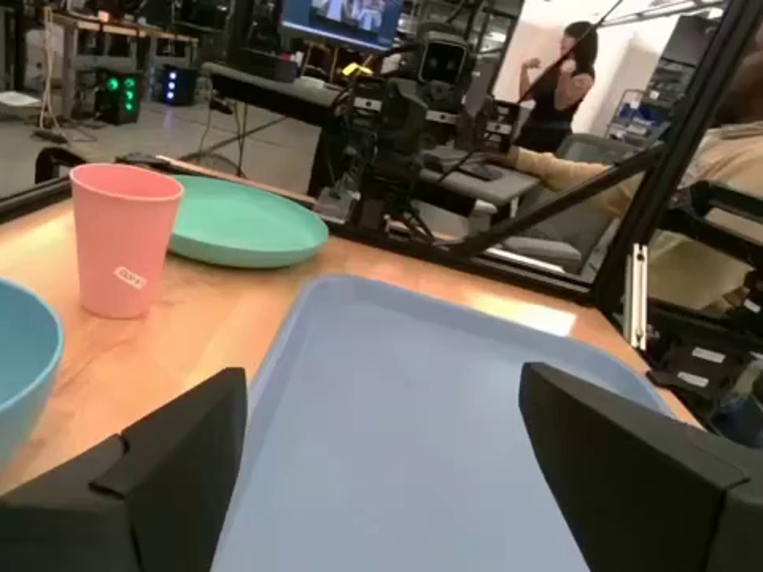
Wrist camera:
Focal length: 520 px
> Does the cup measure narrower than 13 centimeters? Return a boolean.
true
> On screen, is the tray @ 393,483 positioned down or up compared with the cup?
down
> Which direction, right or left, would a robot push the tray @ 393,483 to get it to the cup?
left
